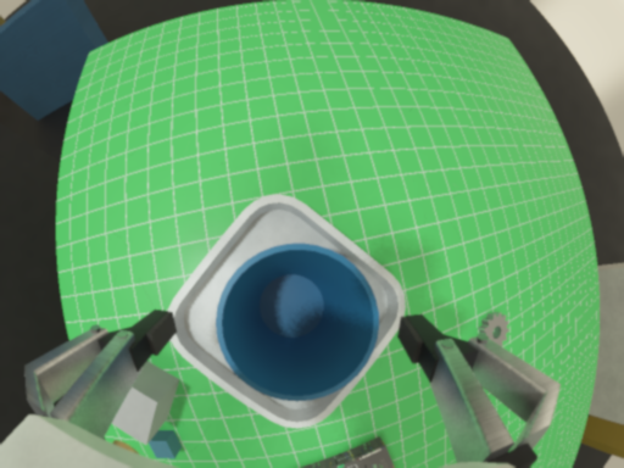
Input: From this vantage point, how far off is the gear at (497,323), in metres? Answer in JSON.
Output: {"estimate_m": 0.206}
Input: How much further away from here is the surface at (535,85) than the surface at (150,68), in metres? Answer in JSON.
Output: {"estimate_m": 0.088}
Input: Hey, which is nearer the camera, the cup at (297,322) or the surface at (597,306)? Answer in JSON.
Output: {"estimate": "cup at (297,322)"}
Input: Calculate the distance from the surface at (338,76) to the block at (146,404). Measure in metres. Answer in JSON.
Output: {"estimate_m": 0.335}
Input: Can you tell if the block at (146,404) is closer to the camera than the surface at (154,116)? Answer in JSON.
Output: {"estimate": true}
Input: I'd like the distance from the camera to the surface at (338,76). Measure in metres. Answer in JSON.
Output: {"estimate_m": 0.238}
